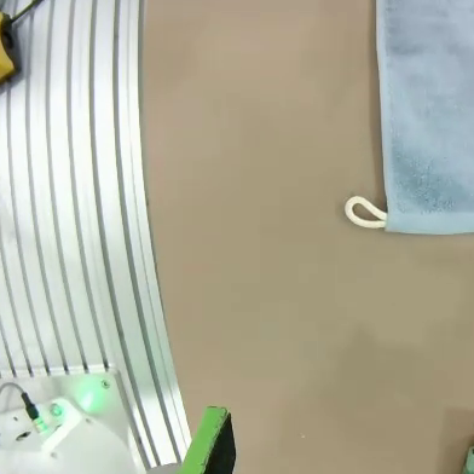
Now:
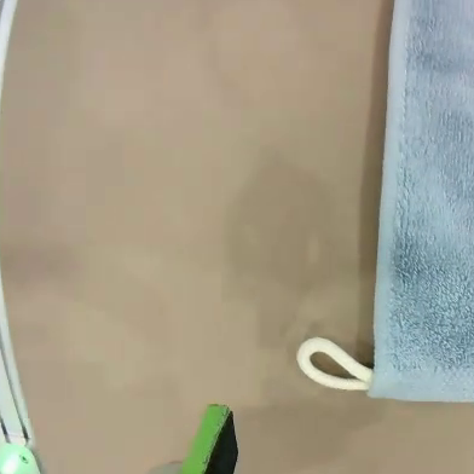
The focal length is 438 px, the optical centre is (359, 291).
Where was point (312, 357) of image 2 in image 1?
[354, 207]
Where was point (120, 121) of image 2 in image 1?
[234, 89]
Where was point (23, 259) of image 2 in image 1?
[168, 173]
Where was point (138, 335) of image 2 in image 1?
[249, 208]
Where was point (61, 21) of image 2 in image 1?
[183, 33]
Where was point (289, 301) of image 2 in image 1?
[337, 178]
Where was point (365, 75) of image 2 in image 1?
[365, 59]
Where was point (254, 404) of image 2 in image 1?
[320, 243]
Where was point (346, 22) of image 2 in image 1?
[352, 32]
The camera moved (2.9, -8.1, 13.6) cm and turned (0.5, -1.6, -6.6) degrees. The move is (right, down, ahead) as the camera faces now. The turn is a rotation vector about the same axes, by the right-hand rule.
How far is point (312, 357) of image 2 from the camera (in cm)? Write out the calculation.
Match in image 1: (354, 207)
Lens distortion: small
With the camera's turn undone = (354, 207) rotated by (-0.5, 1.6, 6.6) degrees = (376, 212)
Disparity in y = 212 - 357 = -145 px
Pixels from centre = 212 - 291 = -79 px
Depth = (focal length * move down - pixels from centre * move ahead) / disparity = (438 * (-8.1) - (-79) * 13.6) / (-145) = (-3547.8 - (-1074.4)) / (-145) = -2473.4 / (-145) = 17.1 cm
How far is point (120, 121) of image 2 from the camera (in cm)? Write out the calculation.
Match in image 1: (234, 89)
Lens distortion: too large to triangulate
Estimated depth ~ 14.3 cm
